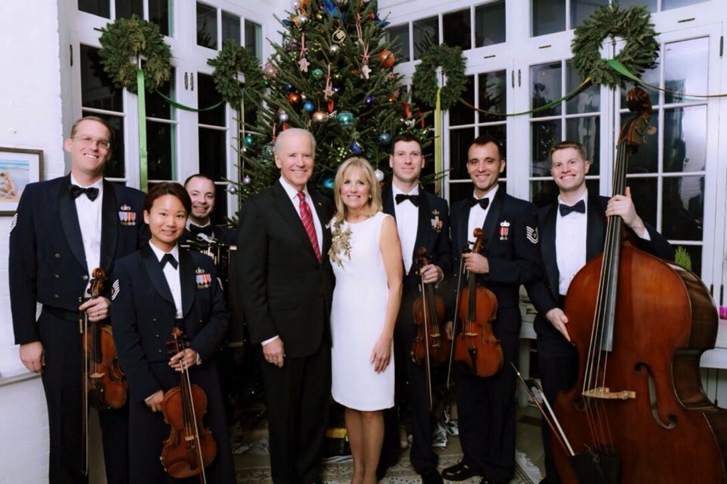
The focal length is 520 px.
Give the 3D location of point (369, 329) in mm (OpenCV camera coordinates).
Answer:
(24, 369, 2189)

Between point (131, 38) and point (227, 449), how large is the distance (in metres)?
2.42

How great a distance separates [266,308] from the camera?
2.19 metres

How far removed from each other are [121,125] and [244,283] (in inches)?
69.2

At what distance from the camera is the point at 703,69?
3068mm

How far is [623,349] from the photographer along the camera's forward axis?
5.96ft

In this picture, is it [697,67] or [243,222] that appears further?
[697,67]

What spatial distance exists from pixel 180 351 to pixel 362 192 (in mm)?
955

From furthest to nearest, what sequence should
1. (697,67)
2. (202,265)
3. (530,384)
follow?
1. (530,384)
2. (697,67)
3. (202,265)

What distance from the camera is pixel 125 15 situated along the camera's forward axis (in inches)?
129

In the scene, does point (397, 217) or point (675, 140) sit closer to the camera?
point (397, 217)

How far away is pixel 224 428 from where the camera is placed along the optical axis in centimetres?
208

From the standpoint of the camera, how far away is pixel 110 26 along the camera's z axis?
3031mm

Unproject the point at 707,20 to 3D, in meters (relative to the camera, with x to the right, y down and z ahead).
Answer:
(2.01, -1.29, 3.02)

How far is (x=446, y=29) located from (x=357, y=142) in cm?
165

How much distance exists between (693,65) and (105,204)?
3.31 m

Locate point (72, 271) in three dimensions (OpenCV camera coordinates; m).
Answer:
(-1.16, 0.12, 2.05)

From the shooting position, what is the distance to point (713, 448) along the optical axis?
1583mm

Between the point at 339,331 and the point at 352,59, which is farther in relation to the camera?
the point at 352,59

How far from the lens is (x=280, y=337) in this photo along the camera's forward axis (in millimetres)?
2229

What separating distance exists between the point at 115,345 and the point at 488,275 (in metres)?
1.57

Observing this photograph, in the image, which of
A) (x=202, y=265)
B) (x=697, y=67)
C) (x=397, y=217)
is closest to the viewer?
(x=202, y=265)

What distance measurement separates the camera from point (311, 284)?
2.24m
